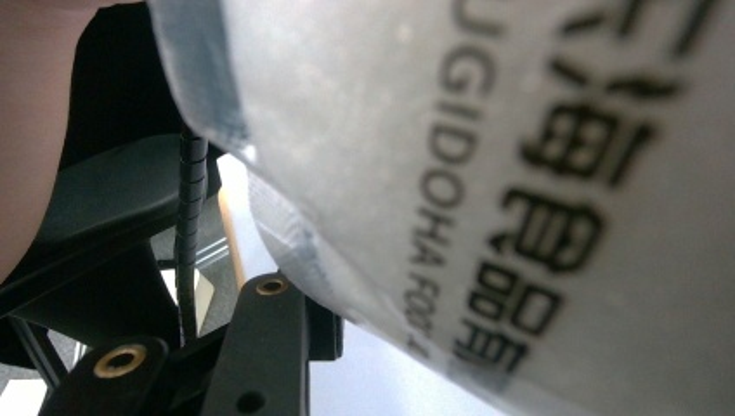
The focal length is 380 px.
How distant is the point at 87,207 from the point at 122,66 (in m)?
0.107

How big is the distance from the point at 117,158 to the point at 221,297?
1.092m

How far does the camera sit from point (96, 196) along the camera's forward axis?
225 mm

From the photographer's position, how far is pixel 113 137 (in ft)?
0.912

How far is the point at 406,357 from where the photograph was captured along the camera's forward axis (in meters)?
0.203

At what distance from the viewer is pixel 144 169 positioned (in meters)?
0.240

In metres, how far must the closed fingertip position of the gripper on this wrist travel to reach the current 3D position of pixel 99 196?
0.204

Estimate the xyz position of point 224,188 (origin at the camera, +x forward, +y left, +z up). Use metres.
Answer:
(0.355, 0.134, 0.018)

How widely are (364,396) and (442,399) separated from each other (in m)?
0.041

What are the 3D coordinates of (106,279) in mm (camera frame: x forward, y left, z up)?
(270, 188, -52)

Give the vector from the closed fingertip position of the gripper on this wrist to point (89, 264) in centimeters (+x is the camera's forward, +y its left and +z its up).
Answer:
(10.3, 16.9, -2.6)

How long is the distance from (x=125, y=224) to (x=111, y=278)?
87 mm

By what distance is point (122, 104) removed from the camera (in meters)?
0.272

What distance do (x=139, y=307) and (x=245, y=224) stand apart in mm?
104

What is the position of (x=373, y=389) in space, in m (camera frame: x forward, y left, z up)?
(0.198, -0.004, -0.096)

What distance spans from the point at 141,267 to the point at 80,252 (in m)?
0.076

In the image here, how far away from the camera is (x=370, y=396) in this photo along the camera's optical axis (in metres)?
0.197

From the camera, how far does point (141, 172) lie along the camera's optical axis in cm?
23.7

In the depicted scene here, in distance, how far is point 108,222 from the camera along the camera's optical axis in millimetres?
209

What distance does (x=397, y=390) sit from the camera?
0.636 feet
